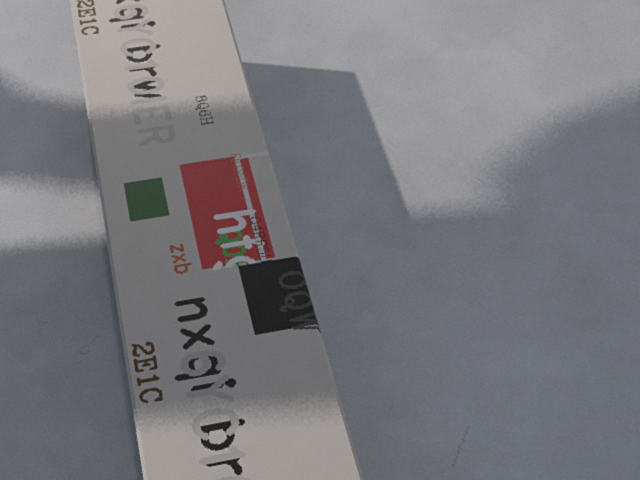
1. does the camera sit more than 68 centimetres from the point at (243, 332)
no
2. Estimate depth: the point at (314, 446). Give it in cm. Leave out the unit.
25.9
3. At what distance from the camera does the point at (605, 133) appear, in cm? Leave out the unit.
37.9
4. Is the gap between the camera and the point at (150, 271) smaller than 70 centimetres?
yes
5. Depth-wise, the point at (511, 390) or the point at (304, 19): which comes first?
point at (511, 390)
